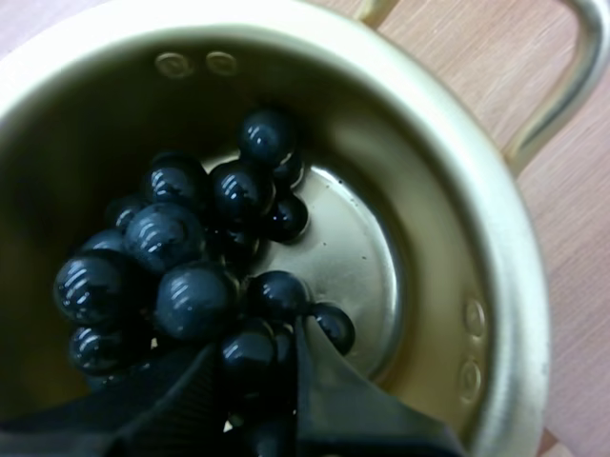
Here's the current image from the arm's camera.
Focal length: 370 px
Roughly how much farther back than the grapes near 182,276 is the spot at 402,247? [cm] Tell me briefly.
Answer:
4.5 centimetres farther.
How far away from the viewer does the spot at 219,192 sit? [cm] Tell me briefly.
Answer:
Looks like 12.1 centimetres.
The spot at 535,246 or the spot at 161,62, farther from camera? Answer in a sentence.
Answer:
It's the spot at 161,62.
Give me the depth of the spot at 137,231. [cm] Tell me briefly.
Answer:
Depth: 10.2 centimetres.
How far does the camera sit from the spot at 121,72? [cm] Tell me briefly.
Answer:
10.2 centimetres, roughly.
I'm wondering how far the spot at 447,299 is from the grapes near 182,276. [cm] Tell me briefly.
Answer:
About 7.5 centimetres, straight-line.
